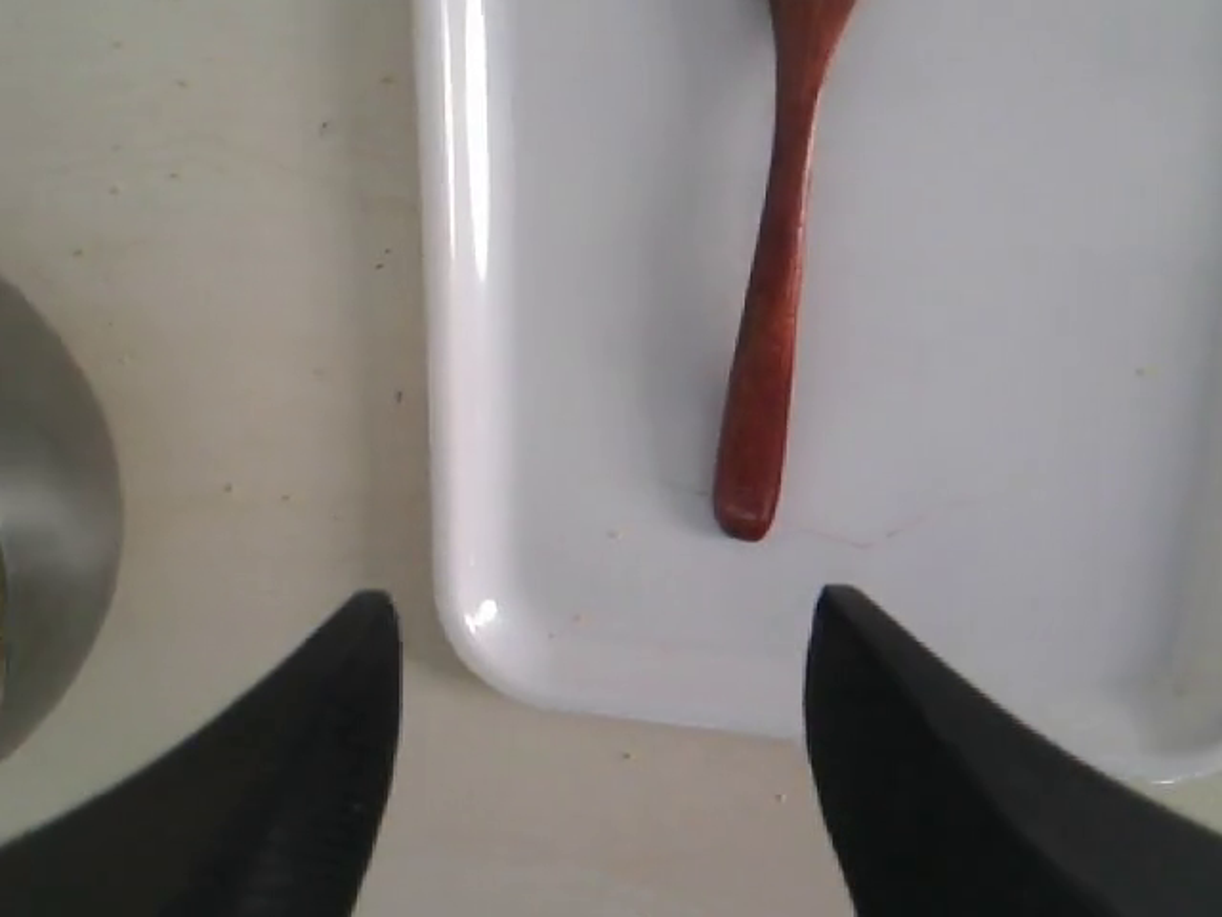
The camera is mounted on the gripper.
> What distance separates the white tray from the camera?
8.2 in
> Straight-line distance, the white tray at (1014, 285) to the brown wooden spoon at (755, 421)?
2.5 in
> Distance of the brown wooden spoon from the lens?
8.6 in
